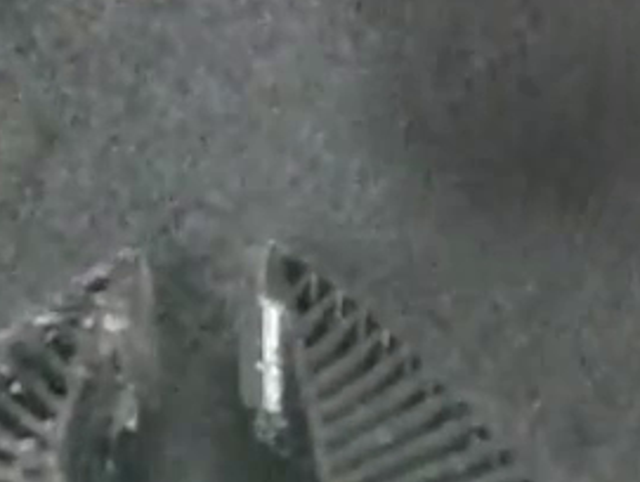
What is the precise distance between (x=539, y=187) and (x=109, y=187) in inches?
2.33

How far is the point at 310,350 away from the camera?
0.112 metres

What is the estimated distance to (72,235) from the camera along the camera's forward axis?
0.430ft

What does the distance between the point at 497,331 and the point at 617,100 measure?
4.0 cm

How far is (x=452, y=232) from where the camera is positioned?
14.7cm

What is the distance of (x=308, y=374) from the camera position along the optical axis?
0.356ft

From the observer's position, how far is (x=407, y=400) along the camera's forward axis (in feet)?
0.346

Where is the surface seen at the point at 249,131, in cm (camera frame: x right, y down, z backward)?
(-0.9, -1.4, -13.7)

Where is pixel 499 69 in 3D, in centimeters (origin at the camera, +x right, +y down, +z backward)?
(2.5, -2.4, -15.1)

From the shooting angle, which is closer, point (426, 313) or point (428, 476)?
point (428, 476)

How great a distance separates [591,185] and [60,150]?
0.074 m

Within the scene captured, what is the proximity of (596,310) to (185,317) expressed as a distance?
5.8 cm

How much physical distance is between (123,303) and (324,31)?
0.047m

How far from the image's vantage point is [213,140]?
13.6 cm

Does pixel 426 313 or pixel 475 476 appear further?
pixel 426 313

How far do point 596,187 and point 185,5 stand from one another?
0.063 m

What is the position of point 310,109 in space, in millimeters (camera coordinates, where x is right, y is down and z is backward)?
(-1, -17, -139)

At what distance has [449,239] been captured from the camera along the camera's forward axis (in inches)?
5.77

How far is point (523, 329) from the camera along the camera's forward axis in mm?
151

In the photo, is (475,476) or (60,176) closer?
(475,476)

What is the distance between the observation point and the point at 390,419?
0.338 ft
